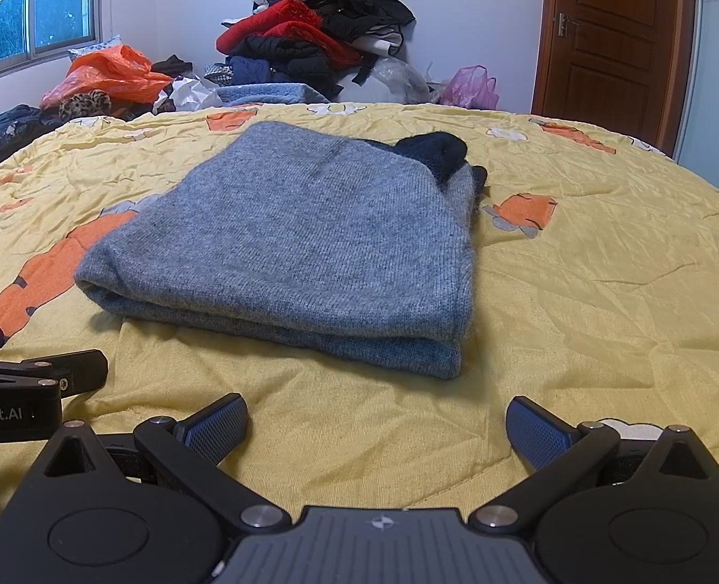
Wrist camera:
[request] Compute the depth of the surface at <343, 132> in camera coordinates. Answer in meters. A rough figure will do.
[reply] 0.51 meters
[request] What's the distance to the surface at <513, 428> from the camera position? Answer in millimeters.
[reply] 128 millimeters
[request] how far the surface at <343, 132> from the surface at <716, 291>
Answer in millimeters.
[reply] 467 millimeters
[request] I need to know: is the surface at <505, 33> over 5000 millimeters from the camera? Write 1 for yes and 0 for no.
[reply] 0
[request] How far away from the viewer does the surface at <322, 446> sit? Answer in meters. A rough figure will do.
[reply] 0.13 meters
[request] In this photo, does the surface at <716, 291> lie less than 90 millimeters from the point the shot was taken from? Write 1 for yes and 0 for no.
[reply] 0
